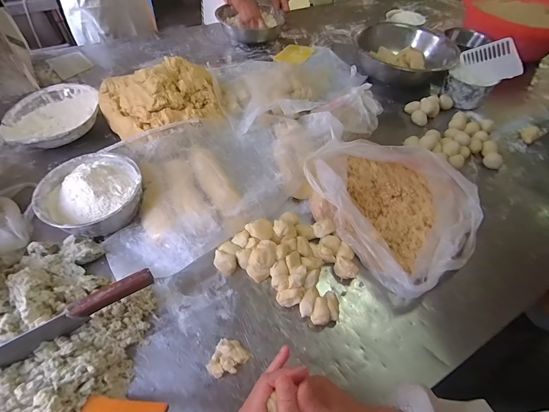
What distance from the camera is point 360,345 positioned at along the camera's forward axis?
495mm

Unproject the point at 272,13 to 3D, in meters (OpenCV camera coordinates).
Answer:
(-0.007, -0.784, 1.173)

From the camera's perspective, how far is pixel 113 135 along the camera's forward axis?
0.778m

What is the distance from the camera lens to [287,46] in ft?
3.726

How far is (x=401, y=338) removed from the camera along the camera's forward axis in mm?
510

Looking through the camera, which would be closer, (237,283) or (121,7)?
(237,283)

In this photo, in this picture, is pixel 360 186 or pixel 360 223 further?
pixel 360 186

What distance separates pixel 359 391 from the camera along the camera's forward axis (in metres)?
0.445

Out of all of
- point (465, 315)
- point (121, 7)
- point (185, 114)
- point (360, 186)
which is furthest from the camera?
point (121, 7)

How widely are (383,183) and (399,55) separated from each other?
63.4cm

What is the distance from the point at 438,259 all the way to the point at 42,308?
67.7 cm

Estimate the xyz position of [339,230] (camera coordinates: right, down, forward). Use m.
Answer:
(0.135, 0.050, 0.598)

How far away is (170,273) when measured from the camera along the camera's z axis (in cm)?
55.8

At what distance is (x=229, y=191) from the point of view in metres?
0.619

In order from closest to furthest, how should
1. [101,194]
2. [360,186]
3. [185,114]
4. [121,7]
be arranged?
[101,194] → [360,186] → [185,114] → [121,7]

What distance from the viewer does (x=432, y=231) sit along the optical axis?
581 millimetres

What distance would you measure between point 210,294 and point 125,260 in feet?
0.599

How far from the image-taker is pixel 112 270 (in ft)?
1.775

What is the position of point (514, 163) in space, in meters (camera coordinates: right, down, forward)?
(0.639, -0.114, 0.767)

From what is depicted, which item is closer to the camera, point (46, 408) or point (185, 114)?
point (46, 408)

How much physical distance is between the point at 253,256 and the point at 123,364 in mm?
266

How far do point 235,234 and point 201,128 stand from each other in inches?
13.16

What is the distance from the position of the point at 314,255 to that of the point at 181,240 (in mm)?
262
